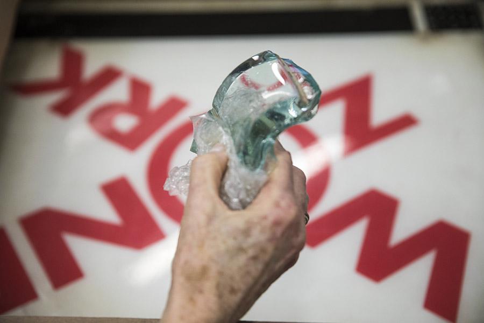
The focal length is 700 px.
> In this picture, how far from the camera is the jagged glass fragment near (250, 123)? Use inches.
19.8
